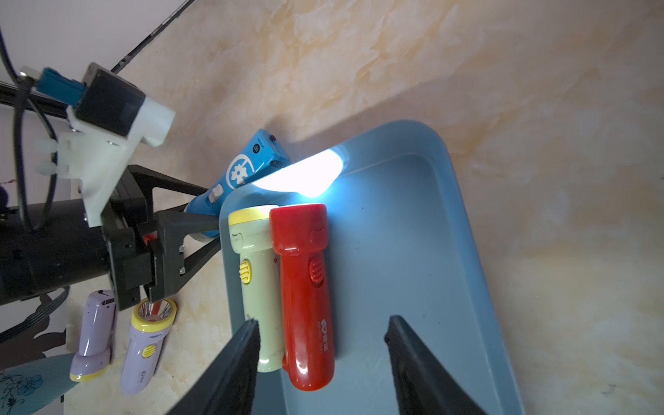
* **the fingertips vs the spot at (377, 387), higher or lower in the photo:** higher
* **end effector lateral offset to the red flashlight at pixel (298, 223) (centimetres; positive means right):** -2.0
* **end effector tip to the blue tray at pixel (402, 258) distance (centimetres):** 9.6
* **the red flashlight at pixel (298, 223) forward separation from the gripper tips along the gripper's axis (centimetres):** 8.1
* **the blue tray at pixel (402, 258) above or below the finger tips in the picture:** above
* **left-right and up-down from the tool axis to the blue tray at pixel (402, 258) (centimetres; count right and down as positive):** (5.7, 2.4)
